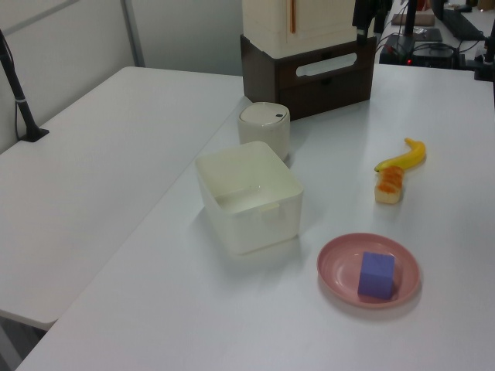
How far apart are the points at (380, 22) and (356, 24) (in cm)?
12.0
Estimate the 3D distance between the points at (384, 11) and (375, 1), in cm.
6.8
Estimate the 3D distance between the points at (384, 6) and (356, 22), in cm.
8.2
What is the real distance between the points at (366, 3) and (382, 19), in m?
0.127
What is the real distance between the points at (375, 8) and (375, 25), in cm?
9.7
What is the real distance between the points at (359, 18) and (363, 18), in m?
0.033
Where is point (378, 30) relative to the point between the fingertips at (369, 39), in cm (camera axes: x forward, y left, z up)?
2.3, -2.7, 2.7
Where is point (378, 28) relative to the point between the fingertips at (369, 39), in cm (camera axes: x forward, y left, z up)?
2.2, -2.7, 3.0
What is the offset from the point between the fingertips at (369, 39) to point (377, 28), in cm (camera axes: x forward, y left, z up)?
2.2, -2.5, 3.2
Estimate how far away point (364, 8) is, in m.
0.960
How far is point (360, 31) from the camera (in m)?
1.004
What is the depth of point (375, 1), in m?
0.989
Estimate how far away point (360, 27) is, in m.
0.981
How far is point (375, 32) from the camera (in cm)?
108.9
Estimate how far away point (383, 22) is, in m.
1.067
